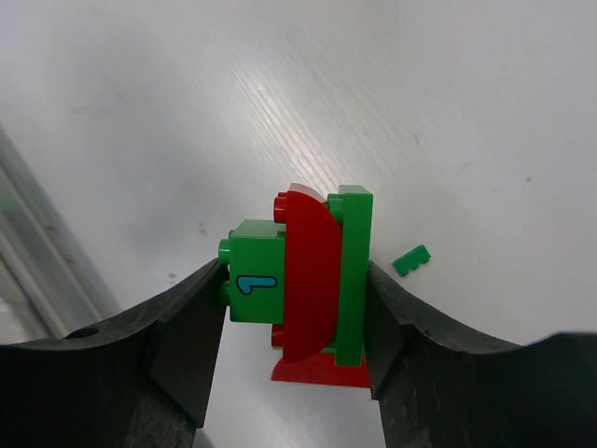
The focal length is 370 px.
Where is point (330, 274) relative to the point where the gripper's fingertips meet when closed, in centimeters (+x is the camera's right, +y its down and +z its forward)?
(1.4, -0.1, -2.5)

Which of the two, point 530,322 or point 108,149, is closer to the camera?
point 530,322

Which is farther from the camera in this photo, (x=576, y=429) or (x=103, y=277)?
(x=103, y=277)

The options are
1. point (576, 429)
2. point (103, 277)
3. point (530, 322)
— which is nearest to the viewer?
point (576, 429)

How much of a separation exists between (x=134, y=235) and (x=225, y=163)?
8.4cm

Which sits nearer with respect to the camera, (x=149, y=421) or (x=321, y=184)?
(x=149, y=421)

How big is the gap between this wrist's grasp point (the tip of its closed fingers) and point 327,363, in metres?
0.095

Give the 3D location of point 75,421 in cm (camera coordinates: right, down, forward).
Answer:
(-3.6, 3.1, 5.6)

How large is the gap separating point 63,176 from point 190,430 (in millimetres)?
242

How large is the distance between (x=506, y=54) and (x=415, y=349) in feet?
0.815

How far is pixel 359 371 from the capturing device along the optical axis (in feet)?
0.703

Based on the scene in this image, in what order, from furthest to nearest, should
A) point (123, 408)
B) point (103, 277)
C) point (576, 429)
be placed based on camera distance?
1. point (103, 277)
2. point (123, 408)
3. point (576, 429)

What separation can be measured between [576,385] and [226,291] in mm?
111

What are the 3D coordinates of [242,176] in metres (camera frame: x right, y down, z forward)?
(-0.045, -0.031, 0.257)

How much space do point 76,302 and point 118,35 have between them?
0.200m

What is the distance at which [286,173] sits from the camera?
254 mm

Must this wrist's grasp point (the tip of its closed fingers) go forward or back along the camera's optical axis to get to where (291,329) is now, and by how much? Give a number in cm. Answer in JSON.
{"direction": "back", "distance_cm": 2.2}

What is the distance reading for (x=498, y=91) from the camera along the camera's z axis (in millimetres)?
244

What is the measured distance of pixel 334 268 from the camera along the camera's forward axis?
12.4cm

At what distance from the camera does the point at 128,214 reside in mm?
264

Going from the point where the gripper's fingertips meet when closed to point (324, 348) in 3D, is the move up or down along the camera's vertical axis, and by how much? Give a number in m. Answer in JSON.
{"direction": "down", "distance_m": 0.027}

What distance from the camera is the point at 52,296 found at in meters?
0.269

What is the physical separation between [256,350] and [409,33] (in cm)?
24.3

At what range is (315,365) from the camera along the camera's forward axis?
0.711 ft

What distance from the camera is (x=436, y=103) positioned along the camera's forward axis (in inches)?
9.75

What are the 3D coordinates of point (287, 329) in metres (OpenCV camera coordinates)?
(-0.007, 0.037, 0.127)

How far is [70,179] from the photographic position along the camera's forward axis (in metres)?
0.269
